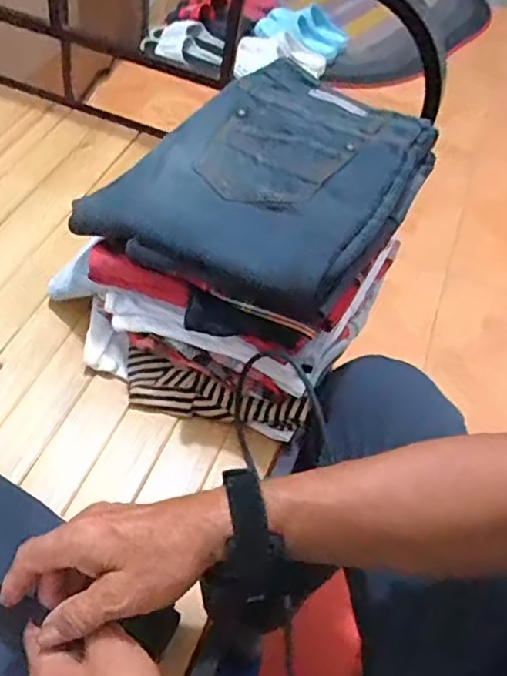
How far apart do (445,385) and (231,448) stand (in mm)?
836

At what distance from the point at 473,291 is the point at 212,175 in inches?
39.33

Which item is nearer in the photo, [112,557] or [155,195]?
[112,557]

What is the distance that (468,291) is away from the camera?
4.685 ft

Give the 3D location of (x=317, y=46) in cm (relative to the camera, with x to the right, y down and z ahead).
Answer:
(18.4, -88.0, 196.8)

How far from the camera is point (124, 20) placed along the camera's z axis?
5.295ft

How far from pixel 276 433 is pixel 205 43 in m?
1.633

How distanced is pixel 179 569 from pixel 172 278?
0.268 m

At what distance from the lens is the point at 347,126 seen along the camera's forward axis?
2.122 ft

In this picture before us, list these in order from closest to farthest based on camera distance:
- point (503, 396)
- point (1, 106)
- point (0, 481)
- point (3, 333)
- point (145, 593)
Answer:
point (145, 593), point (0, 481), point (3, 333), point (1, 106), point (503, 396)

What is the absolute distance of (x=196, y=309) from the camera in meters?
0.522

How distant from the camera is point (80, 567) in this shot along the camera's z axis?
14.26 inches

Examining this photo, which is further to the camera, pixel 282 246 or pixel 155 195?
pixel 155 195

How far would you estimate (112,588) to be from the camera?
0.356 metres

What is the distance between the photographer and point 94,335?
0.606 meters

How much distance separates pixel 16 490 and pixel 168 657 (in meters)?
0.185

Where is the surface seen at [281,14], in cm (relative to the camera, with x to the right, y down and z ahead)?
(7.8, -102.4, 205.5)

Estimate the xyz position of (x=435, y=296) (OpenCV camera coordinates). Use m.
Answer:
(0.393, -0.085, 1.404)

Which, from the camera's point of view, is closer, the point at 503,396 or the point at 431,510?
the point at 431,510

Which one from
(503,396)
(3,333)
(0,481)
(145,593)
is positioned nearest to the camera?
(145,593)

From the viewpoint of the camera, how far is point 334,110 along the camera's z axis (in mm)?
672

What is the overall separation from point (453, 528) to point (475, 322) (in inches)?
42.51

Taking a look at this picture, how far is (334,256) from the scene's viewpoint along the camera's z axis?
50.6 centimetres
